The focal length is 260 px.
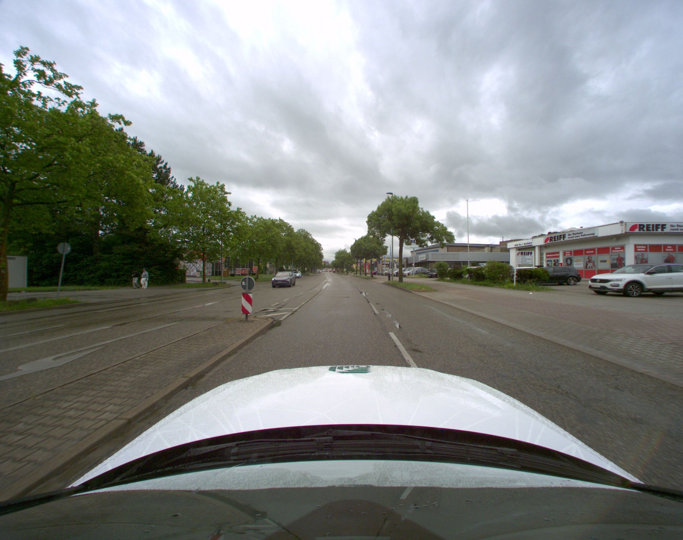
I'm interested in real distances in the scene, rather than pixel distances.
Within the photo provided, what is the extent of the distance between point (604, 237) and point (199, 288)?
38.1m

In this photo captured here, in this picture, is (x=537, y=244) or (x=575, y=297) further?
(x=537, y=244)

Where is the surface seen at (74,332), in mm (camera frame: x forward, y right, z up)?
(7075, -7521, -1744)

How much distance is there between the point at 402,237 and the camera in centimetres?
2390

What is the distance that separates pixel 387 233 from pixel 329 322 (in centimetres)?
1917

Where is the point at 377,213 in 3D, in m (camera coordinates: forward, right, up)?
(21.75, 2.69, 4.57)

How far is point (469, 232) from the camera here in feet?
81.5

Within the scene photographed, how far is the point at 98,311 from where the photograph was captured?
449 inches

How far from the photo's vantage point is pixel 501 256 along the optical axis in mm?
45038

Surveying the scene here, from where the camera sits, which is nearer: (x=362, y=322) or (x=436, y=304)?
(x=362, y=322)

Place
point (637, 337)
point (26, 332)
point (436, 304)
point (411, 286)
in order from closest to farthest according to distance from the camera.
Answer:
1. point (637, 337)
2. point (26, 332)
3. point (436, 304)
4. point (411, 286)

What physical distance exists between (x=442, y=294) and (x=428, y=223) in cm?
895

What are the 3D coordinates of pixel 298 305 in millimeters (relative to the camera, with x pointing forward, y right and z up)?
(11922, -2222, -1715)

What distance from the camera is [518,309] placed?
8.94m

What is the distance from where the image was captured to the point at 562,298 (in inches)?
448

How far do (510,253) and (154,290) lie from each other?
51136 millimetres

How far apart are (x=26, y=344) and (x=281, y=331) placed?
5777 mm

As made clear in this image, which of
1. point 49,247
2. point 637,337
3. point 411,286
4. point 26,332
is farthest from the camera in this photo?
point 49,247

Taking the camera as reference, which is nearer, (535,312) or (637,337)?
(637,337)

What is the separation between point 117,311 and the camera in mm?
11075

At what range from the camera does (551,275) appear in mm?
15698

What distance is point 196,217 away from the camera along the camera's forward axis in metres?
23.8

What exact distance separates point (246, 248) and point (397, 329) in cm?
3615
